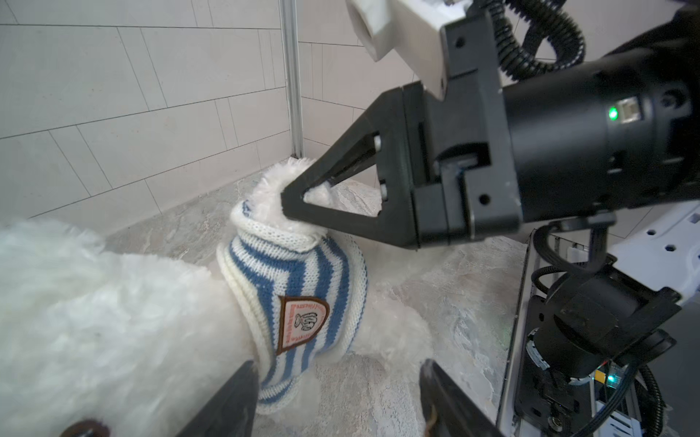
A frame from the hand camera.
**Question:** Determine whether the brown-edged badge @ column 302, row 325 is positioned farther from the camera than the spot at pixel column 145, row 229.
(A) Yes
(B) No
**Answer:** (B) No

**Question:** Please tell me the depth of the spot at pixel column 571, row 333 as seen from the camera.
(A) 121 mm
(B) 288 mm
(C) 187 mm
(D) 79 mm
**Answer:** (B) 288 mm

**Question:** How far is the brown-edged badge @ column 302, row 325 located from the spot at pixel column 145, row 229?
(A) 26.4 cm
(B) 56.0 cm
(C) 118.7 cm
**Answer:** (B) 56.0 cm

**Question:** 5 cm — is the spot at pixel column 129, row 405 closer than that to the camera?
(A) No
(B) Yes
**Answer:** (A) No

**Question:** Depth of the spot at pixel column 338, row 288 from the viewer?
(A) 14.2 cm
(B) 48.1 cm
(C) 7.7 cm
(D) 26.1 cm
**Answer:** (A) 14.2 cm

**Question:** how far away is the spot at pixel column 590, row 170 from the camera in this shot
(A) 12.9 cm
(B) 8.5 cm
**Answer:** (B) 8.5 cm

